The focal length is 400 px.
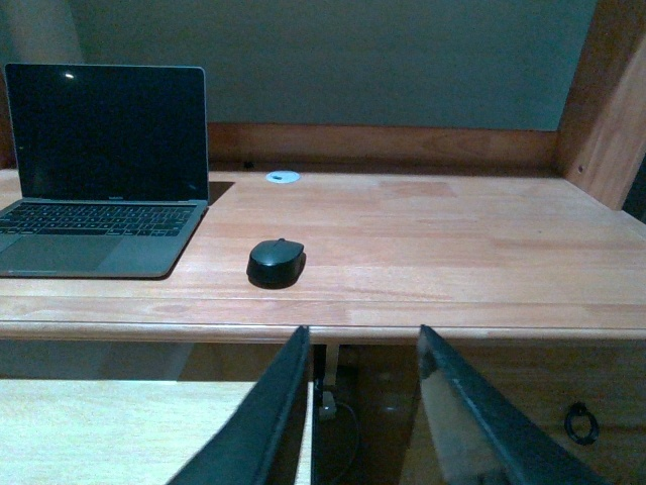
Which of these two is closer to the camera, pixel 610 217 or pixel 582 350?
pixel 582 350

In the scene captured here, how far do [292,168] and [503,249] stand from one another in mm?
435

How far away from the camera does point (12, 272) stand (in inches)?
17.81

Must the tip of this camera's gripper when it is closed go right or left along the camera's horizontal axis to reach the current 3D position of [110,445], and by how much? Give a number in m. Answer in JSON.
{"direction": "left", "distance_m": 0.195}

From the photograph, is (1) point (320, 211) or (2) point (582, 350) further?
(1) point (320, 211)

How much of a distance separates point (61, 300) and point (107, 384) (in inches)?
3.97

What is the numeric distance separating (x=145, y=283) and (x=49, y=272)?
0.370 feet

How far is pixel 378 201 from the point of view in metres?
0.67

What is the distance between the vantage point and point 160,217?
58.2 centimetres

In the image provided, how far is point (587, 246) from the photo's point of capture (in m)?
0.55

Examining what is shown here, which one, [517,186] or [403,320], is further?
[517,186]

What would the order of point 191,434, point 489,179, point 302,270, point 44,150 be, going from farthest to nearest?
1. point 489,179
2. point 44,150
3. point 302,270
4. point 191,434

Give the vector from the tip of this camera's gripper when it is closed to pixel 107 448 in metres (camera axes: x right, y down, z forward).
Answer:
(-0.196, 0.152, 0.246)

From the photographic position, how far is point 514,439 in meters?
0.06

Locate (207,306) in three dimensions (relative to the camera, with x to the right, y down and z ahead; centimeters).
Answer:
(-12.1, 6.2, 41.9)

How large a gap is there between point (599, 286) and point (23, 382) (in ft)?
2.09

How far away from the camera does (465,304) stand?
431 millimetres

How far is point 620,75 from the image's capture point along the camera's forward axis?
0.65m

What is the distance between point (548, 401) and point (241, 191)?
54.1 centimetres

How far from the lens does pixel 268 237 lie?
0.56 m

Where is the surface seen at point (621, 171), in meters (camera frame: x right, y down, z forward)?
(0.483, -0.123, 0.645)

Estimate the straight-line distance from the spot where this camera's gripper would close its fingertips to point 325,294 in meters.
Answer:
0.34

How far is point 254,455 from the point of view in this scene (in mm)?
61

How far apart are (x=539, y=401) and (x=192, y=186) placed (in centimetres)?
56.1

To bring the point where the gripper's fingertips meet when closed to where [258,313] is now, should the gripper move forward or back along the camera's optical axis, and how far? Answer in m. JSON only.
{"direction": "forward", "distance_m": 0.312}

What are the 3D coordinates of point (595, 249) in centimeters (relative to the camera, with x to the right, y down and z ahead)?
(37.2, 0.2, 54.6)

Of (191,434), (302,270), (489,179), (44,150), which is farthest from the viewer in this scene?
(489,179)
